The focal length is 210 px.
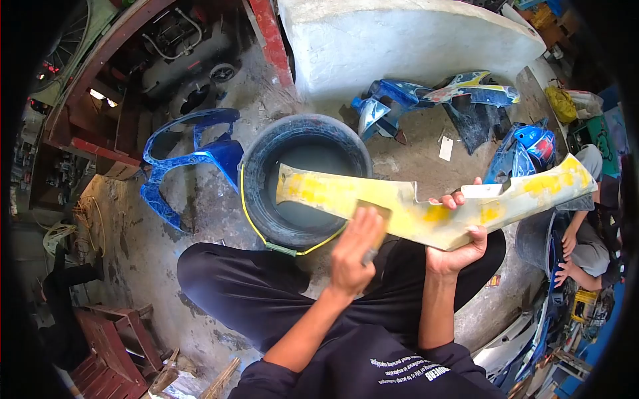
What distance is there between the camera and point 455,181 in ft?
2.287

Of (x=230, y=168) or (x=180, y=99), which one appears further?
(x=180, y=99)

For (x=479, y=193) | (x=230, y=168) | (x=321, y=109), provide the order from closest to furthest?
(x=479, y=193) < (x=230, y=168) < (x=321, y=109)

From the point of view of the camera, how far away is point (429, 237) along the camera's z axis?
28.5cm

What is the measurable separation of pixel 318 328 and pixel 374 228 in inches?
8.12

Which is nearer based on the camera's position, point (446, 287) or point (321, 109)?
point (446, 287)

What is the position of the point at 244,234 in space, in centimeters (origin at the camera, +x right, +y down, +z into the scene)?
(-29.6, 10.7, 73.1)

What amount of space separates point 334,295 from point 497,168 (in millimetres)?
870

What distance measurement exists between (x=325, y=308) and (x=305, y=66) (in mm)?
556

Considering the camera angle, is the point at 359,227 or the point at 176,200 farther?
the point at 176,200

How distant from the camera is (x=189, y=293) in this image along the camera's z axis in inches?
11.10

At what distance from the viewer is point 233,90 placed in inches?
30.01

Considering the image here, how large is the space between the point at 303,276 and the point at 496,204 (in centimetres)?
63.5

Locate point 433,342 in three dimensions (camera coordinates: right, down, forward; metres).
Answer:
(0.221, 0.275, 0.300)

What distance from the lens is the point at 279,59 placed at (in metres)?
0.529

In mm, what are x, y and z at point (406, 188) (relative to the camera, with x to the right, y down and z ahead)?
(134, -28, 312)

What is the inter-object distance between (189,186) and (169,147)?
0.705 feet

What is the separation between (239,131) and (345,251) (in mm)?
684

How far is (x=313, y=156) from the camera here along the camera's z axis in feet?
1.985

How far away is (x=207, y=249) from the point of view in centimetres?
31.1

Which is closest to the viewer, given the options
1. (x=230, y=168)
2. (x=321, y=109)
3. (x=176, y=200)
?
(x=230, y=168)

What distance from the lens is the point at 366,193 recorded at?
357 mm

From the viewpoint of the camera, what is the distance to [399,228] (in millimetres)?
315
